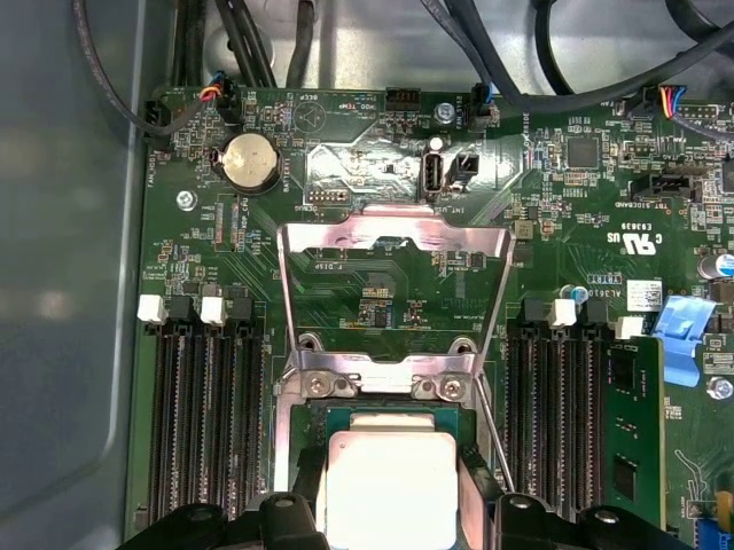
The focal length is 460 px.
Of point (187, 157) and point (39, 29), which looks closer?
point (39, 29)

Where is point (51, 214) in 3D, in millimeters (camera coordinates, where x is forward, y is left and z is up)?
(122, 85, 18)

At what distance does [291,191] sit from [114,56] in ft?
0.24

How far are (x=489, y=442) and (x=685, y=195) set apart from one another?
0.12 metres

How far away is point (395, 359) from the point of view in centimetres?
16.2

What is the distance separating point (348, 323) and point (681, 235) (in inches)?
5.00

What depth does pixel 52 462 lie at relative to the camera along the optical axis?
125mm

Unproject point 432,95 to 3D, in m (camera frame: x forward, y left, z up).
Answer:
(0.170, -0.026, 0.069)

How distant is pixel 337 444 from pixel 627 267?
0.12 m

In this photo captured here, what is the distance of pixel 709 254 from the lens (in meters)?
0.17

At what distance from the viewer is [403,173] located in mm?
168

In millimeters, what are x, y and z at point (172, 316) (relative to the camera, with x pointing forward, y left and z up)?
(147, 62, -12)

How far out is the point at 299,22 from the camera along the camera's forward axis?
0.617 ft

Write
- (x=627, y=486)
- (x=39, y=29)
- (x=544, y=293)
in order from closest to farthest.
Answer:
(x=39, y=29), (x=627, y=486), (x=544, y=293)

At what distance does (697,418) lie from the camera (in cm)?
16.1

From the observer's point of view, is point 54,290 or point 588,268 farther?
point 588,268

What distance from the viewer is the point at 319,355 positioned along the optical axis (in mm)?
158

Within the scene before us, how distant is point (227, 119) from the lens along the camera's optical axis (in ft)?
0.54

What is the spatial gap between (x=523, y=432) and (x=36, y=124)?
0.17m

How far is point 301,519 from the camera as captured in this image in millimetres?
97

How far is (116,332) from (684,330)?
19.8 cm

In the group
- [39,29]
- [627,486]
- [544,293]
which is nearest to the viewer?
[39,29]

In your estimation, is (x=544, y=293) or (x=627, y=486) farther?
(x=544, y=293)
